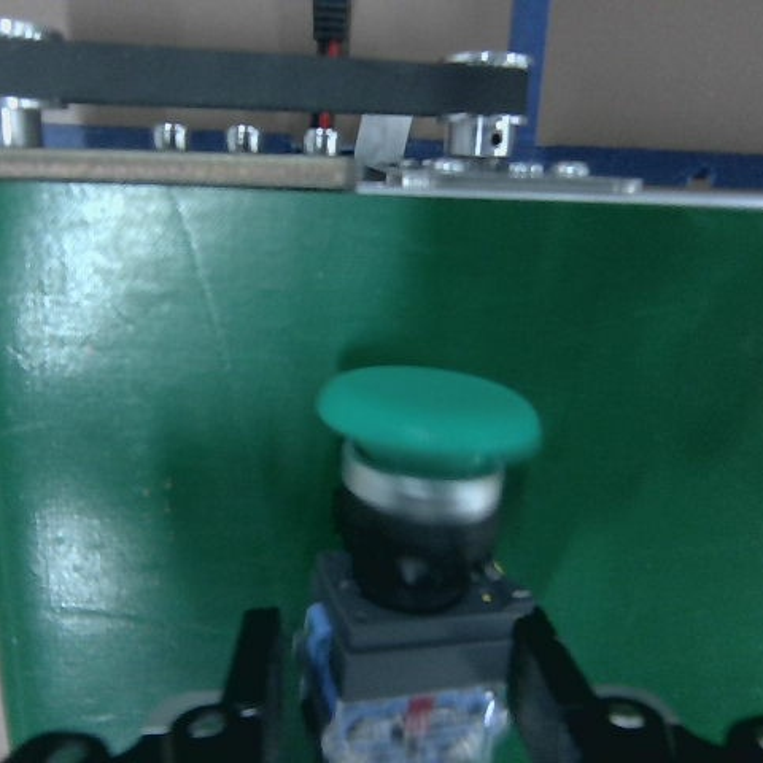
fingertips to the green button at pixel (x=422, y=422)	56 millimeters
